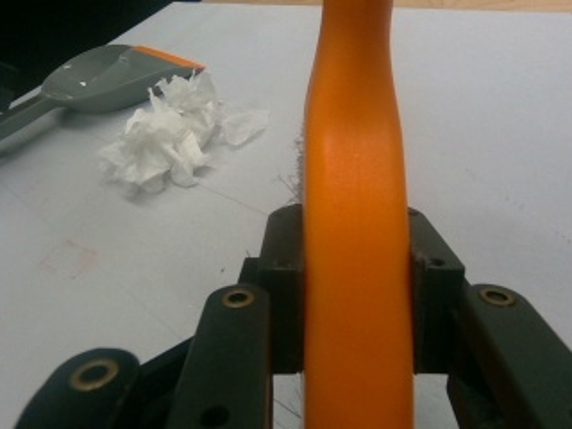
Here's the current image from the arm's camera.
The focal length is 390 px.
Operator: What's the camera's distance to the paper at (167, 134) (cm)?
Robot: 30.5 cm
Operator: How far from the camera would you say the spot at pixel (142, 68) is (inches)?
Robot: 18.6 in
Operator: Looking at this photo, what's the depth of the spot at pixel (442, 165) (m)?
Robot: 0.245 m
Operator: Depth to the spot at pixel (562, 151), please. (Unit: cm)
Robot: 22.4 cm
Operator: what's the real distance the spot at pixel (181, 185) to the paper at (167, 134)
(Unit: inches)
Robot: 1.6 in
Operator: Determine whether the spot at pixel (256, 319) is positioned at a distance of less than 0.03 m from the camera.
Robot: nope
